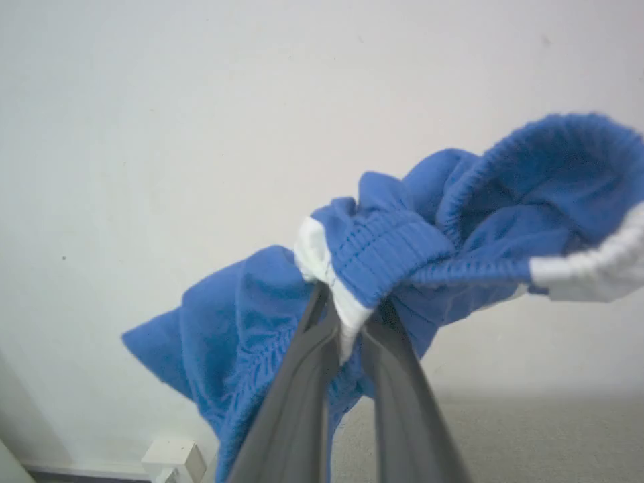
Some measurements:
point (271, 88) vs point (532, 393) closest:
point (271, 88)
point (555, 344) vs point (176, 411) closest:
point (555, 344)
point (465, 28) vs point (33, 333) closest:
point (465, 28)
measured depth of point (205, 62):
40.1cm
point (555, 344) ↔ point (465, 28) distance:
45.5cm
